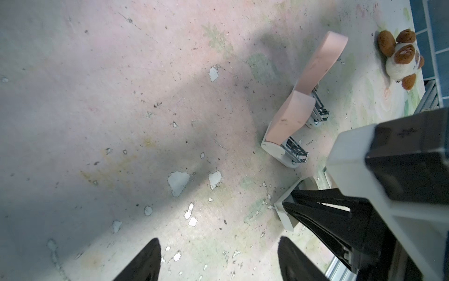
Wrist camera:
1. If the brown-and-white plush toy tows the pink stapler behind it, which way is the pair heading in the image, left or right?
Right.
2. Sweeping across the picture rightward, which of the brown-and-white plush toy or the pink stapler gets touched last?
The brown-and-white plush toy.
3. In a camera coordinate system whose z axis points into the scene, would the pink stapler sit at a lower z than the brown-and-white plush toy?
Yes.
4. Reading the photo row by row from the bottom, which of the pink stapler or the brown-and-white plush toy would you reach first?
The pink stapler.
